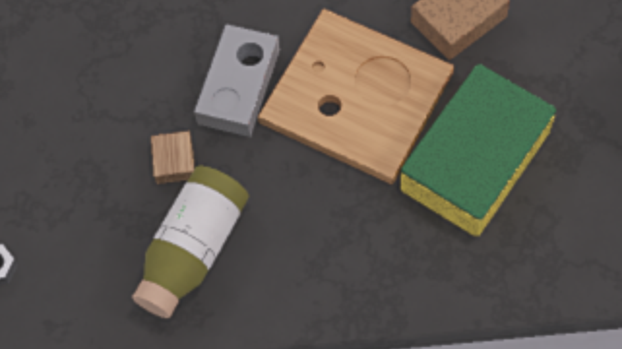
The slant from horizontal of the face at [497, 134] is 0 degrees.
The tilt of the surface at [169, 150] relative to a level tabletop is 0 degrees.
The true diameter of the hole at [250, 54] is 2 cm.
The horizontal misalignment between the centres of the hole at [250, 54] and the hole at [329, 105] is 7 cm.
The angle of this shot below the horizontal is 66 degrees.
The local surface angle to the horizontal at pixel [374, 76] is 0 degrees.
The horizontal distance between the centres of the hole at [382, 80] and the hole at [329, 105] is 5 cm.
